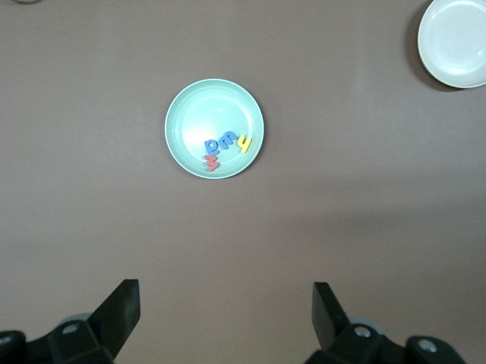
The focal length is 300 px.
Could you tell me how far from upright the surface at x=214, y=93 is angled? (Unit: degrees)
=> 65
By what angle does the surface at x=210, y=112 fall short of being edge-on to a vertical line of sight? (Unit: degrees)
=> 89
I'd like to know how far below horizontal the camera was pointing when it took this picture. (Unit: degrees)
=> 85
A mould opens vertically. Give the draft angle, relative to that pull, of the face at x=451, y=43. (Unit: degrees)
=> 90
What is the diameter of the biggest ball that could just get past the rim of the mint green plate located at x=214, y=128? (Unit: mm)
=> 187
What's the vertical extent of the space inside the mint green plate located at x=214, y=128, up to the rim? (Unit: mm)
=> 20
